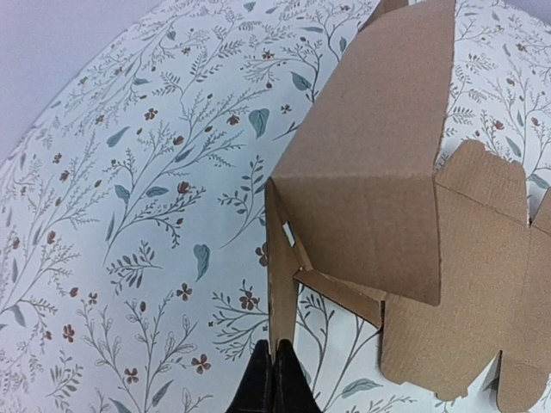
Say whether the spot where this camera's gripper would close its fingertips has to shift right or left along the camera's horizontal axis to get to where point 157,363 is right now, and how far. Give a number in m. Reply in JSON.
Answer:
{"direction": "left", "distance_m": 0.087}

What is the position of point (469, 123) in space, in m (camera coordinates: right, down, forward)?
(0.181, -0.072, 0.223)

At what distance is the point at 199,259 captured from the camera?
214 millimetres

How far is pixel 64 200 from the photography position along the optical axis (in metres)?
0.265

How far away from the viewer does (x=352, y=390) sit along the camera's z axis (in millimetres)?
159

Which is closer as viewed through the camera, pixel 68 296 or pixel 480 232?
pixel 480 232

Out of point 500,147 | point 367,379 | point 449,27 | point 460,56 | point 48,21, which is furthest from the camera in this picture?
point 48,21

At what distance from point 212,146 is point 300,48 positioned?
0.498 ft

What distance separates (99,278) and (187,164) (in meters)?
0.129

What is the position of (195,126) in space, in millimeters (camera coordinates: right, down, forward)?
(-75, -72, 269)

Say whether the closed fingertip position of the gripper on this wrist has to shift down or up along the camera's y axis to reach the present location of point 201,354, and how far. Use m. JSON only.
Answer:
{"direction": "down", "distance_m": 0.055}

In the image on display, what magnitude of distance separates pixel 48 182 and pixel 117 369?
234 millimetres

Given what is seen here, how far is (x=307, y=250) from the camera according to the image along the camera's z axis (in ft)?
0.375

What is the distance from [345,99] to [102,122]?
1.009 feet

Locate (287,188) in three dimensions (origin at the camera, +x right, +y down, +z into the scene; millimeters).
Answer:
(5, -5, 99)

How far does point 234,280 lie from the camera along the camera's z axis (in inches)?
7.98

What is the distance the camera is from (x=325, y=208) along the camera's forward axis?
0.093 m

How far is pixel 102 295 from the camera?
21.3cm

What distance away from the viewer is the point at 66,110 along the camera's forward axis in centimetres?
33.4

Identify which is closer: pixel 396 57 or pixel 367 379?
pixel 396 57

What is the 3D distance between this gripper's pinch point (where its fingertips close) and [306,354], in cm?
9.7

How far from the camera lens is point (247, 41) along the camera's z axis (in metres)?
0.314

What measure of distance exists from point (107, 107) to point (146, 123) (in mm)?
85

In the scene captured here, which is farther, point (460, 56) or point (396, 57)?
point (460, 56)

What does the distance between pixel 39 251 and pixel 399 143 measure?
34.0 centimetres

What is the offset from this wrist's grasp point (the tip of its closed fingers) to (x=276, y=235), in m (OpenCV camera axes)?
(0.001, -0.041, 0.013)

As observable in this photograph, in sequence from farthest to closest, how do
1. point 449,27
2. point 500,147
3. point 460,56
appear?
point 460,56
point 500,147
point 449,27
